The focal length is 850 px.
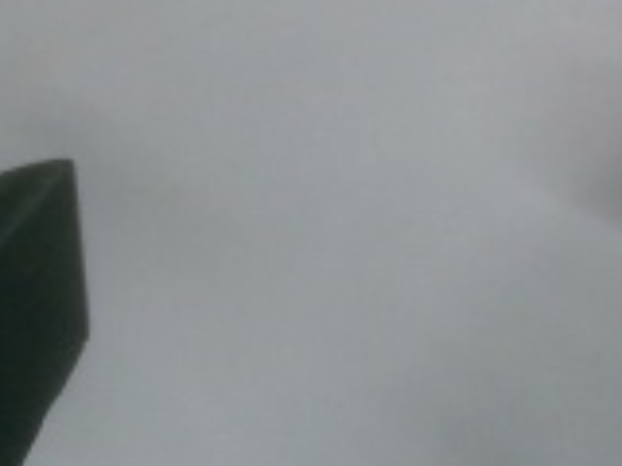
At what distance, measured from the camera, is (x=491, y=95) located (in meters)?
0.301

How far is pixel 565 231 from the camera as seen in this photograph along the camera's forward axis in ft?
0.823

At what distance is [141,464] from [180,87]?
0.555 ft

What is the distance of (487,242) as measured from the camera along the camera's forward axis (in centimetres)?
25.4

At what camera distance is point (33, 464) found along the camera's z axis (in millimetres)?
234

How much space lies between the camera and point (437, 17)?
34.3 cm

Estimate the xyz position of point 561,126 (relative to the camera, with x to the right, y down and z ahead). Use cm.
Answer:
(8.5, -3.6, 28.3)

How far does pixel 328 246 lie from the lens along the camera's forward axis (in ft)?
0.875

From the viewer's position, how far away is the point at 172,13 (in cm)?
39.1

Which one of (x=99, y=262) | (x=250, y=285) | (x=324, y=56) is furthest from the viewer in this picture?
(x=324, y=56)

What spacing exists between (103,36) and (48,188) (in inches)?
12.63

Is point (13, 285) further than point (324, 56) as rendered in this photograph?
No

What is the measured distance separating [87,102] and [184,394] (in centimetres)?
15.9

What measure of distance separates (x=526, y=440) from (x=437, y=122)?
12.6 cm

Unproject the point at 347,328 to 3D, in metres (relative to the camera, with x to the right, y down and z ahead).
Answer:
(0.011, 0.026, 0.243)

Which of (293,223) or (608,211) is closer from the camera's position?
(608,211)

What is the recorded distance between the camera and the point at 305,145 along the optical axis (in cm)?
30.3

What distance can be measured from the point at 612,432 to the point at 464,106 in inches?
5.25

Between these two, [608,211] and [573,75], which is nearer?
[608,211]

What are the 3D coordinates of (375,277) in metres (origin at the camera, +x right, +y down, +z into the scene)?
(0.019, 0.013, 0.254)

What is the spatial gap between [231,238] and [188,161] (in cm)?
4.7

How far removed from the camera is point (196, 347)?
250 millimetres

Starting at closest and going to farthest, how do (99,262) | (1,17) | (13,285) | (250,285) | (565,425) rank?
1. (13,285)
2. (565,425)
3. (250,285)
4. (99,262)
5. (1,17)
